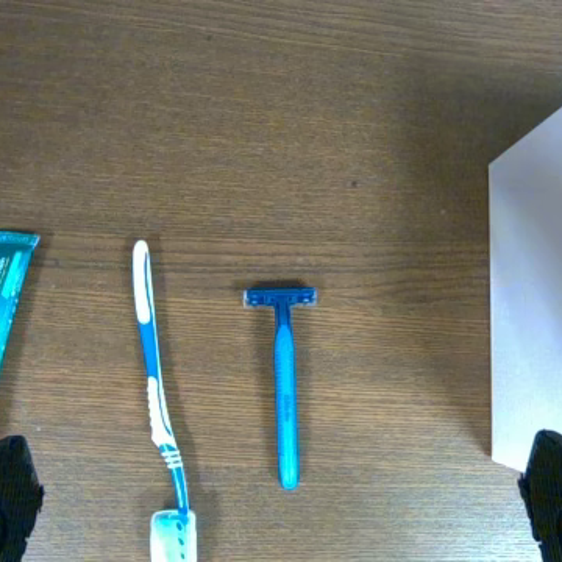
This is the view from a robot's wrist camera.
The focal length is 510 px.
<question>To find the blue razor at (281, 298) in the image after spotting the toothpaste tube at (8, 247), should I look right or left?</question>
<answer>right</answer>
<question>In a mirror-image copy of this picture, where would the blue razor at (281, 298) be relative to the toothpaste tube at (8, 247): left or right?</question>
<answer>left</answer>
